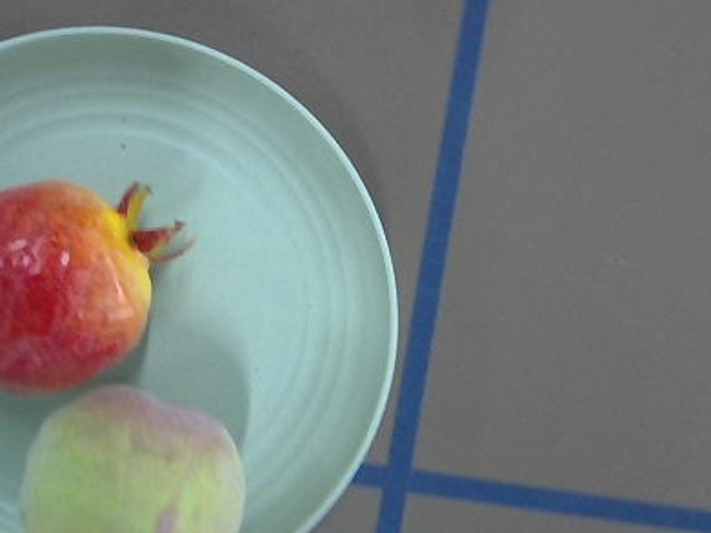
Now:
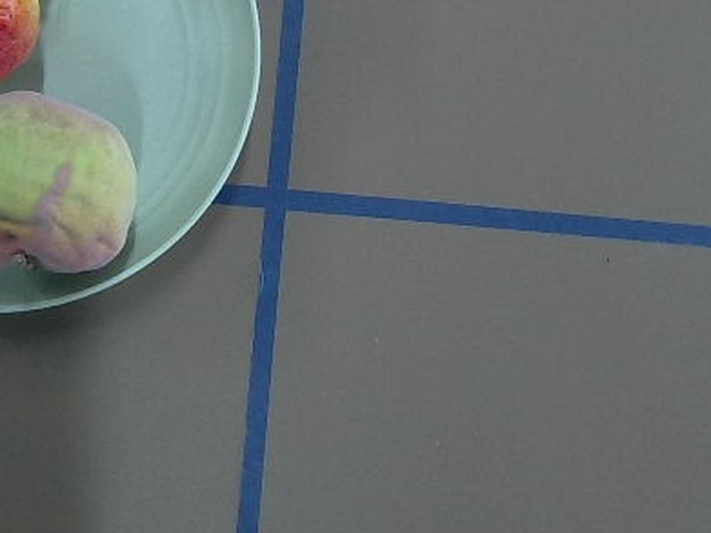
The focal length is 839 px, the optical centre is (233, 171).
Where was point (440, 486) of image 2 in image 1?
out of view
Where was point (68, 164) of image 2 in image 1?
[172, 507]
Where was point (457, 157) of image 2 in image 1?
[610, 446]
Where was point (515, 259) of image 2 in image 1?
out of view
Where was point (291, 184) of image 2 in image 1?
[416, 464]
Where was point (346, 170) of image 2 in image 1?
[479, 453]
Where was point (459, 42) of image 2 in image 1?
[621, 312]
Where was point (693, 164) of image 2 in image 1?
out of view
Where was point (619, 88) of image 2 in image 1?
out of view
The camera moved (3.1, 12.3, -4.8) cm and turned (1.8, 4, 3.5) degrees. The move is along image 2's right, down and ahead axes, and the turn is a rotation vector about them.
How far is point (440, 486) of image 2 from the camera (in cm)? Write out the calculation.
Match in image 1: out of view, so can't triangulate
Estimated depth ≈ 39.2 cm
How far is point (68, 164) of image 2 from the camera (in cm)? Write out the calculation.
Match in image 1: (172, 507)
Lens distortion: small
With the camera's turn undone = (172, 507) rotated by (-1.8, -4, -3.5) degrees = (133, 545)
Disparity in y = 545 − 164 = 381 px
Pixels from centre = 545 − 171 = 374 px
Depth = (focal length × move down − pixels from centre × move ahead) ÷ disparity = (839 × 12.3 − 374 × (-4.8)) ÷ 381 = (10319.7 − (-1795.2)) ÷ 381 = 12114.9 ÷ 381 = 31.8 cm
